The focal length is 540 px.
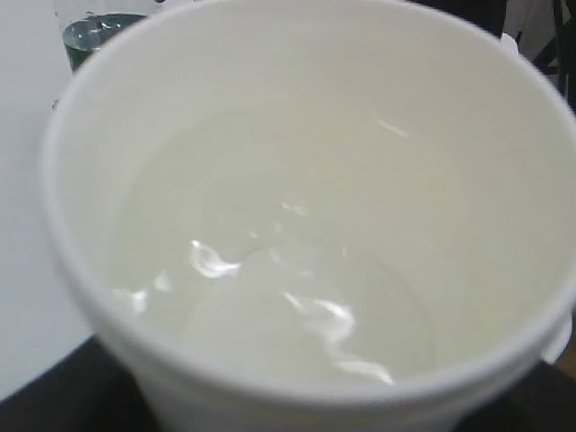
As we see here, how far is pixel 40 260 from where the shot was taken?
0.992ft

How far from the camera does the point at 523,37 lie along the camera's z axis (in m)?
1.728

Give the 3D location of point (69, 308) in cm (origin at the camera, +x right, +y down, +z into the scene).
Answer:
(-11.0, 4.6, 28.1)

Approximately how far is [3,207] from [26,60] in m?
0.188

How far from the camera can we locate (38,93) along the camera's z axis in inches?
16.61

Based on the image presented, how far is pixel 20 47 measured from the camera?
474 millimetres

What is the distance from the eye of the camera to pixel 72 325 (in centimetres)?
27.4

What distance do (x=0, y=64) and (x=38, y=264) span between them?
236 millimetres

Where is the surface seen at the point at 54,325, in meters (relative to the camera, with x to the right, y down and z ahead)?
(-0.114, 0.053, 0.273)

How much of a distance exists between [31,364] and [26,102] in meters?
0.232

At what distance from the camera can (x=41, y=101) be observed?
41.4cm

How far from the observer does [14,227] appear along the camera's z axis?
0.318 m

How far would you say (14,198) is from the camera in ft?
1.101

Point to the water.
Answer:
(279, 299)
